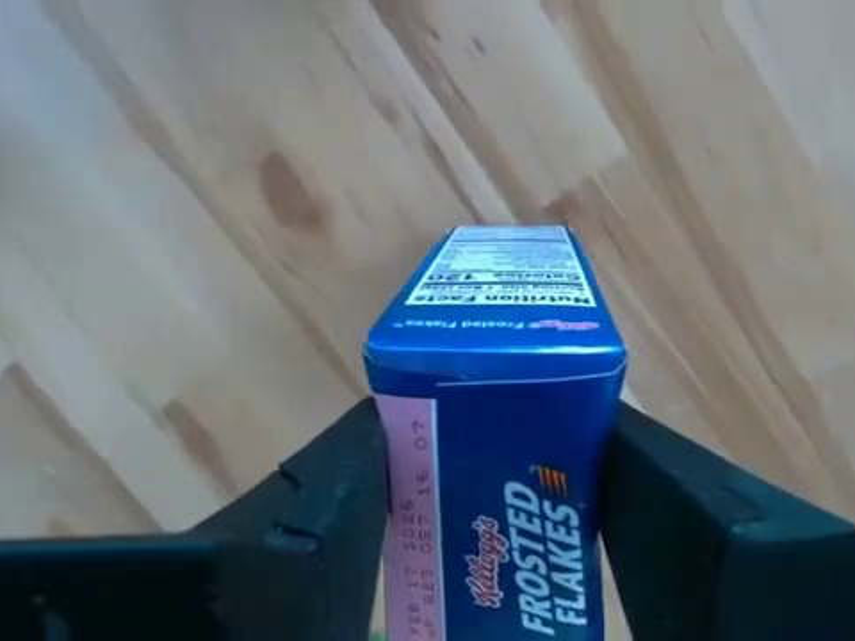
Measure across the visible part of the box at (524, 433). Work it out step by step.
Physical span ~ 3.3 cm
Endpoints: (387, 433), (608, 433)
Apparent span = 608 - 387 = 221 px
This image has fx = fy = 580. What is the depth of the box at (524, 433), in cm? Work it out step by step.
Distance = focal length * physical span / apparent span = 580 * 3.3 / 221 = 8.7 cm
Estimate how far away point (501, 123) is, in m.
0.196
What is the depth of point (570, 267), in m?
0.120
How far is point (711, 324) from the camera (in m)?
0.204
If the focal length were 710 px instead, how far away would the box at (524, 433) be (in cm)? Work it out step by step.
Distance = focal length * physical span / apparent span = 710 * 3.3 / 221 = 10.6 cm
